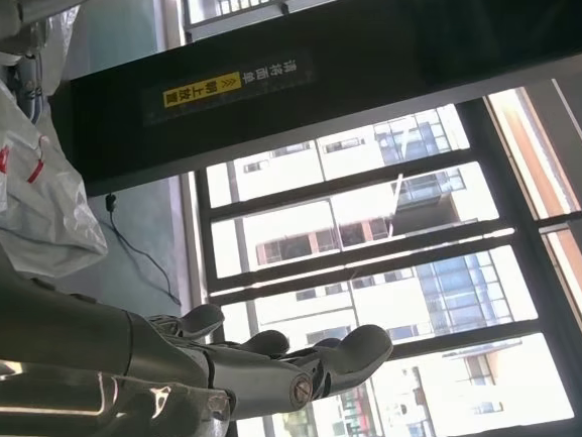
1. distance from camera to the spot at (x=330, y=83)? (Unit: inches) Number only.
18.0
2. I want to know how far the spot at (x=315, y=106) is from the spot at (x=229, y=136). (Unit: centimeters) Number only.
9.4
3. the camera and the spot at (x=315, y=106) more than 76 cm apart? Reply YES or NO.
NO
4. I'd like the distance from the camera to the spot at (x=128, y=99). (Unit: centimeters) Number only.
49.1
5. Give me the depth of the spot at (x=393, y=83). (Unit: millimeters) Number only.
448
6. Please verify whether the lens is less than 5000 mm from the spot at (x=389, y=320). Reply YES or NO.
YES
